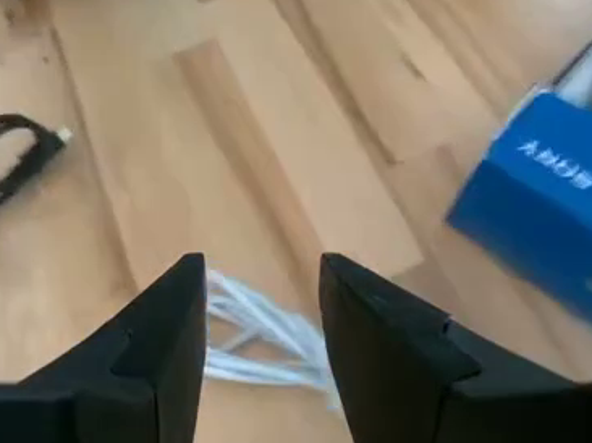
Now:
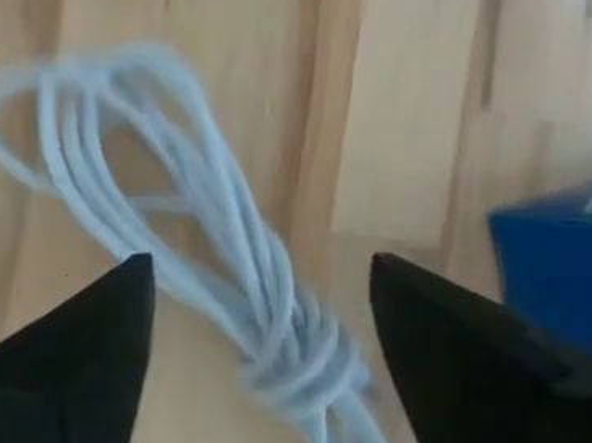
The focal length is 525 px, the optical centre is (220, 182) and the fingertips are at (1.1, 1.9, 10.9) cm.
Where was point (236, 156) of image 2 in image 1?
[261, 292]
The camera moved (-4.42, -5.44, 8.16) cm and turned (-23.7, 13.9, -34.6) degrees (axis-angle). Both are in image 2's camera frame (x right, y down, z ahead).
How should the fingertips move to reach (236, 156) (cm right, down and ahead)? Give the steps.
Same point in image 1: (261, 292)
Lens distortion: small
Corrected for the turn = (261, 292) rotated by (23.7, -13.9, 34.6) degrees = (133, 49)
Parallax in y = 49 - 156 = -107 px
Pixels from centre = 49 - 182 = -133 px
Depth = (focal length * move down - pixels from centre * move ahead) / parallax = (525 * (-5.44) - (-133) * 8.16) / (-107) = (-2856 - (-1085.28)) / (-107) = -1770.72 / (-107) = 16.5 cm
Right of the camera = (x - centre x) * depth / focal length = (236 - 220) * 16.5 / 525 = 0.5 cm
Down from the camera = (y - centre y) * depth / focal length = (156 - 182) * 16.5 / 525 = -0.8 cm
Offset = (right, down, depth) - fingertips = (0.5, -0.8, 16.5) - (1.1, 1.9, 10.9) = (-0.6, -2.7, 5.6) cm
Would closing now pinch that exact spot? no
